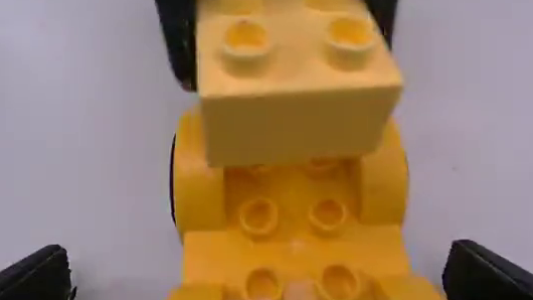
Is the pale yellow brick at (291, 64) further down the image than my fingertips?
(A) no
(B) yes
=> A
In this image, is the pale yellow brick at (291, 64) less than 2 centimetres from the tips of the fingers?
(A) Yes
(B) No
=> B
